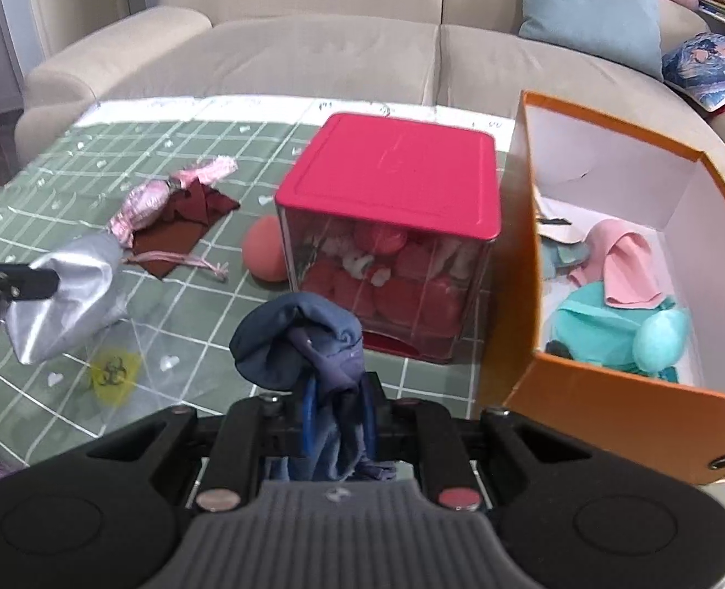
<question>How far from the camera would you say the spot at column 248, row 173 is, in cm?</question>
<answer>The spot at column 248, row 173 sits about 41.6 centimetres away.</answer>
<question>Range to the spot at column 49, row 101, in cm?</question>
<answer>Roughly 68.9 centimetres from the viewpoint.</answer>
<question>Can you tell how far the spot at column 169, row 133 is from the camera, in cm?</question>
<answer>The camera is 49.3 centimetres from the spot at column 169, row 133.</answer>
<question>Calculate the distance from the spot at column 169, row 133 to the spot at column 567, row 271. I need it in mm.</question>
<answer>511 millimetres</answer>
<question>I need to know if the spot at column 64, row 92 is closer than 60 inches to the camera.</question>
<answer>Yes</answer>
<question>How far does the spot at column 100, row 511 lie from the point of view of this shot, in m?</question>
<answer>It's 0.046 metres away.</answer>
